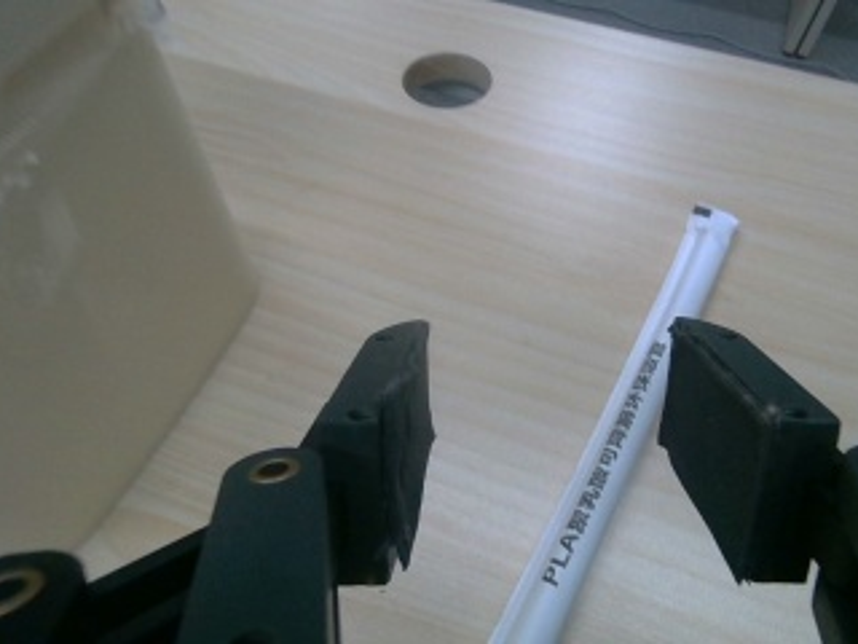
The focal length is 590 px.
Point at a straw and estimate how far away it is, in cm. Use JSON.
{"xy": [626, 430], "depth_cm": 21.6}
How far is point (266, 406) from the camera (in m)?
0.221
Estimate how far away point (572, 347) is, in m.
0.238
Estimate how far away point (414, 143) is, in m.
0.297
